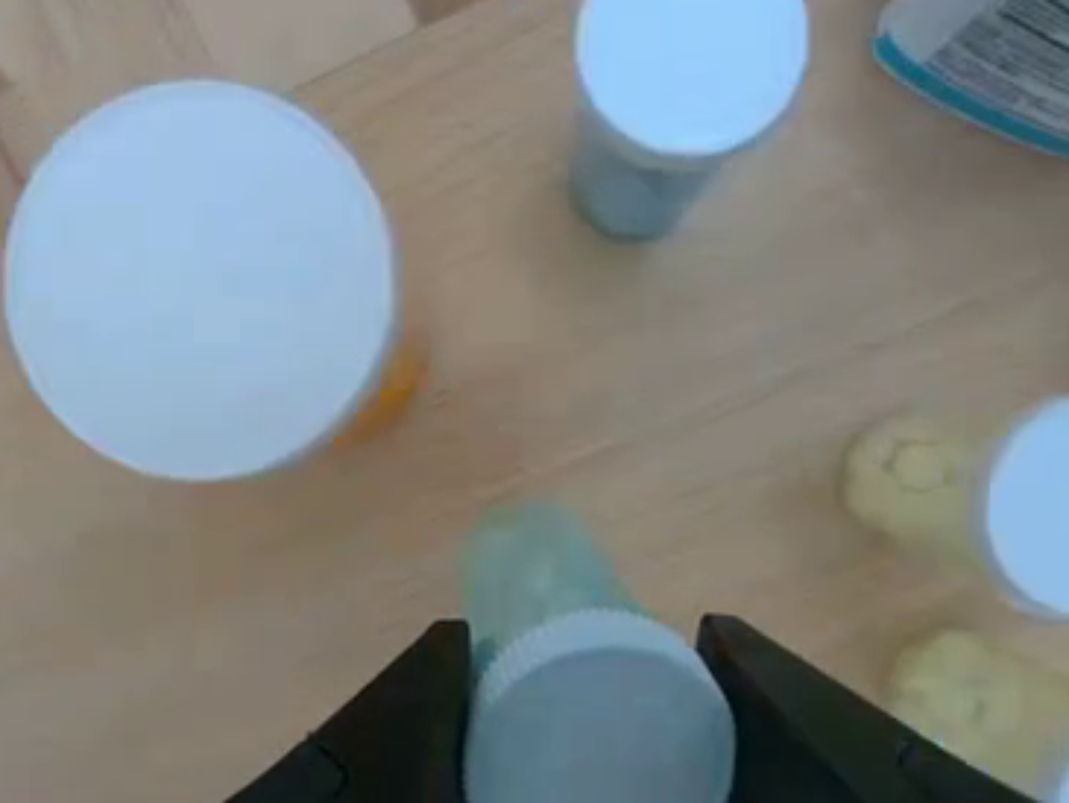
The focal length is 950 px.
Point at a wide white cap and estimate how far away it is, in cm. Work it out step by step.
Pixel: (197, 244)
Edge pixels: (202, 83), (202, 479)
Size in the image = 479 - 83 = 396 px
Real size ≈ 4.4 cm
Depth = focal length * real size / size in the image = 950 * 4.4 / 396 = 10.6 cm
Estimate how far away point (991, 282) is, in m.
0.166
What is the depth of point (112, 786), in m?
0.183
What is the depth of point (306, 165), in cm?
10.5
